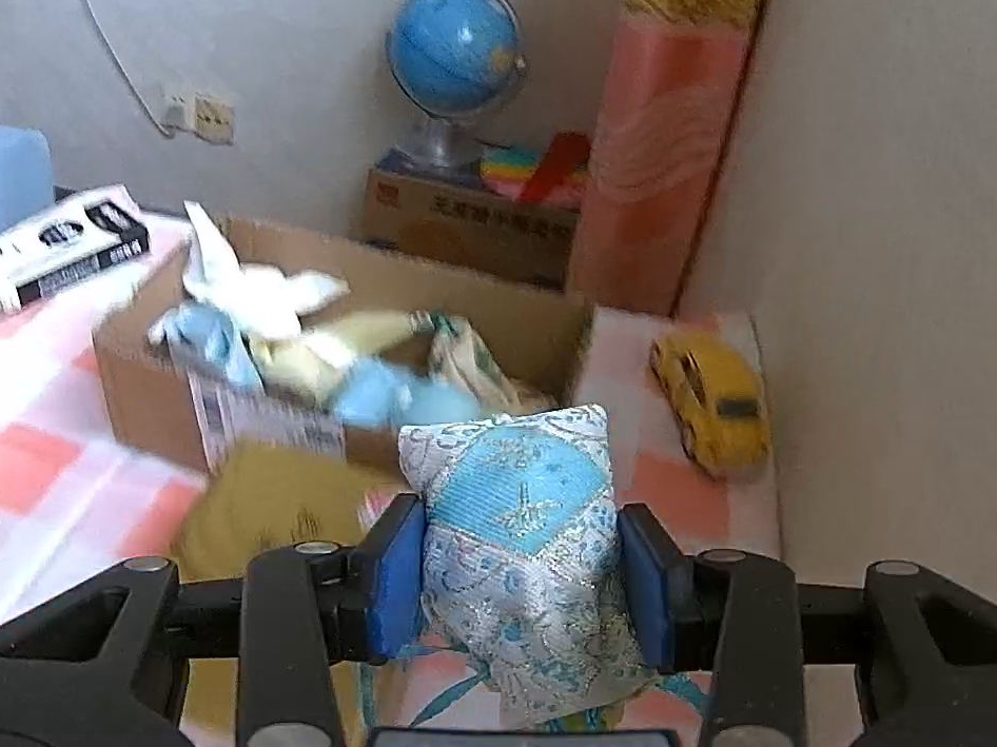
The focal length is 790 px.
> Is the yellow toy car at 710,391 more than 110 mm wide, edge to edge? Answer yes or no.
No.
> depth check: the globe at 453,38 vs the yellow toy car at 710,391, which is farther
Depth comparison of the globe at 453,38 and the yellow toy car at 710,391: the farther is the globe.
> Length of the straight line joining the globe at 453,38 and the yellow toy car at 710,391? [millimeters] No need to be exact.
distance from the globe at 453,38 to the yellow toy car at 710,391 is roughly 796 mm
